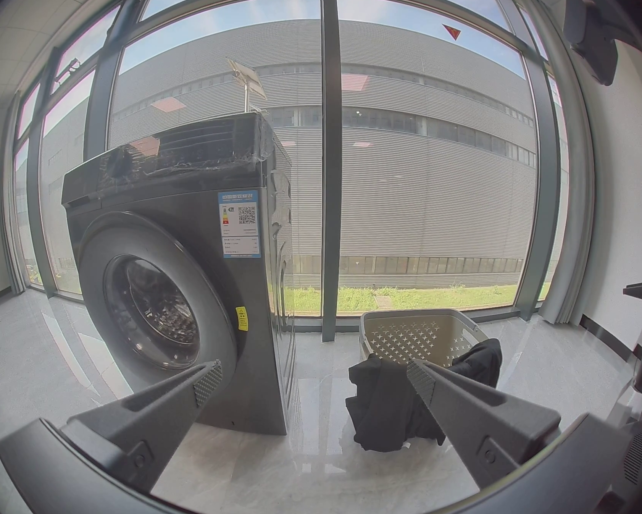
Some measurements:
point (x=413, y=326)-to-point (x=426, y=244) depth gap: 37.3 cm
camera proximity point (x=390, y=419) vs point (x=153, y=162): Point (x=153, y=162)
point (x=187, y=137) camera distance: 25.8 cm
depth at point (x=262, y=140): 28.6 cm
distance from camera to point (x=249, y=175): 28.3 cm
d(point (x=262, y=140), point (x=426, y=244)): 99.9 cm
